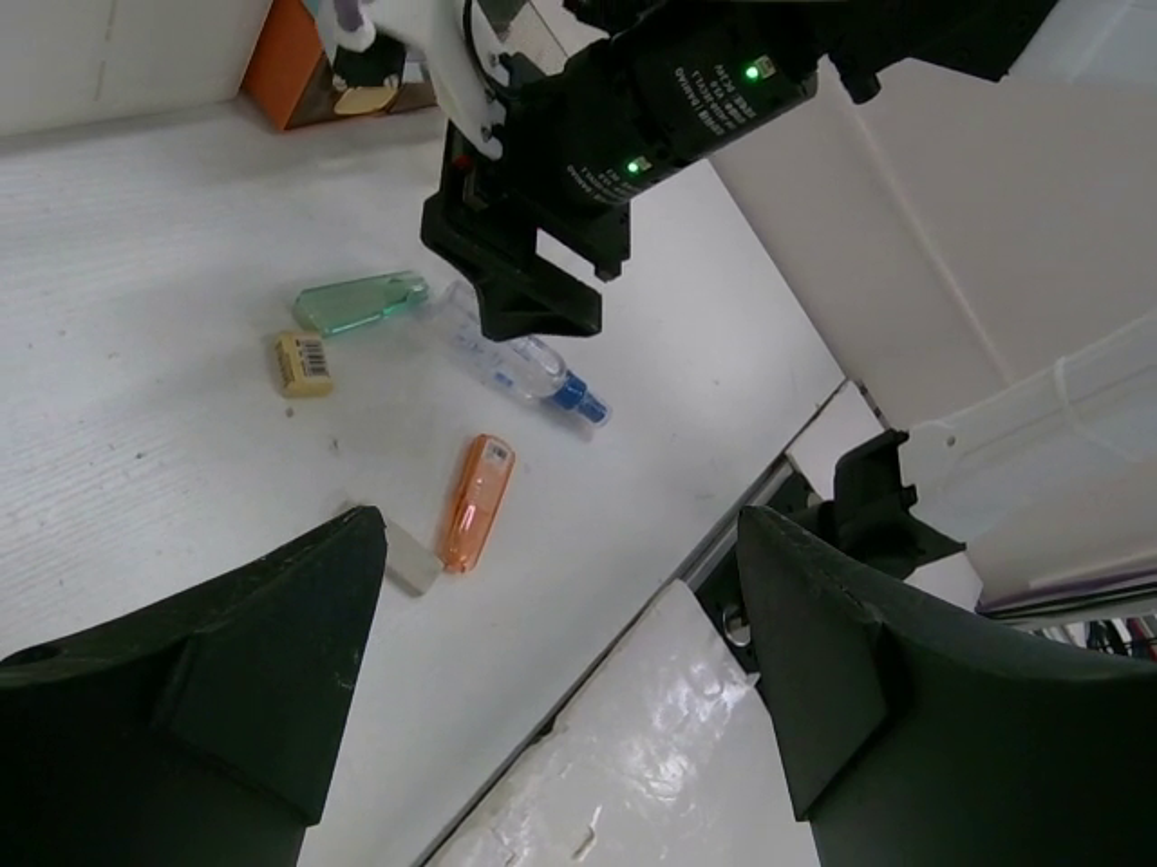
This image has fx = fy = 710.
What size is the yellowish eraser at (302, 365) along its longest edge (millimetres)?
33

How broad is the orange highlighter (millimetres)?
26

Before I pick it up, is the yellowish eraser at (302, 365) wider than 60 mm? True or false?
False

